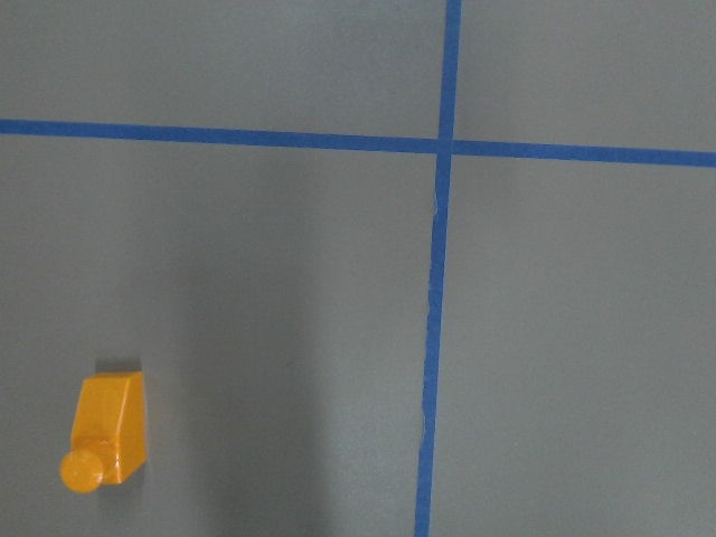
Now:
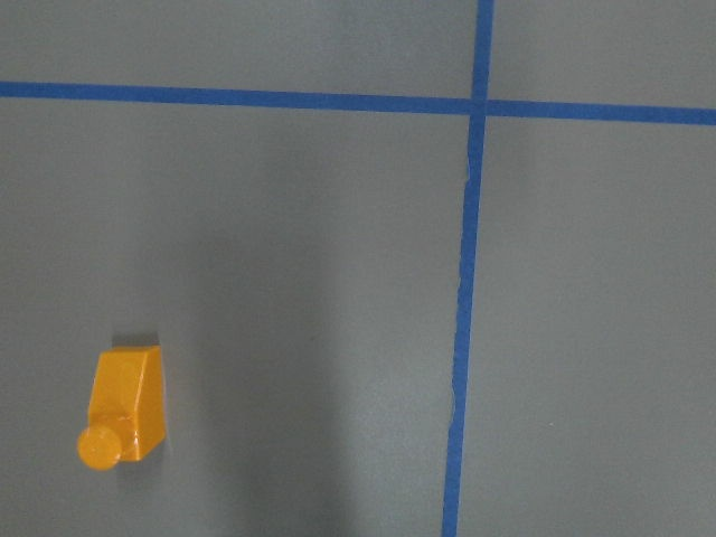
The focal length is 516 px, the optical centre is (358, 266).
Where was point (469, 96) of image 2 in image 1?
[436, 137]
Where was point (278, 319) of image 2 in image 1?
[256, 345]
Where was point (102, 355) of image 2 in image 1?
[85, 381]
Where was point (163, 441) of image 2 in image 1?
[144, 464]
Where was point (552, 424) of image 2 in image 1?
[516, 444]
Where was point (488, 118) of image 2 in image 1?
[454, 156]
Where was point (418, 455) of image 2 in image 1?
[391, 476]
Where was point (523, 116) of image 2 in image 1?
[486, 156]
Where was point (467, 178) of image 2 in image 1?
[434, 212]
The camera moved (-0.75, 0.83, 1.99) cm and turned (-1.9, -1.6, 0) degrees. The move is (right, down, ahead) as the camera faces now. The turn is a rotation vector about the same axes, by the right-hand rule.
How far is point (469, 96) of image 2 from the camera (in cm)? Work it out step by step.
Same point in image 1: (436, 137)
Lens distortion: small
Corrected for the turn = (436, 137) rotated by (1.9, 1.6, 0) degrees = (452, 118)
Disparity in y = 118 - 96 = 22 px
Pixels from centre = 118 - 266 = -148 px
Depth = (focal length × move down - pixels from centre × move ahead) / disparity = (516 × 0.83 - (-148) × 1.99) / 22 = (428.28 - (-294.52)) / 22 = 722.8 / 22 = 32.9 cm
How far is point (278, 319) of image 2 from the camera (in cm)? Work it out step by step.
Same point in image 1: (256, 345)
Lens distortion: small
Corrected for the turn = (256, 345) rotated by (1.9, 1.6, 0) degrees = (271, 327)
Disparity in y = 327 - 319 = 8 px, too small to triangulate
Depth ≈ 34.5 cm
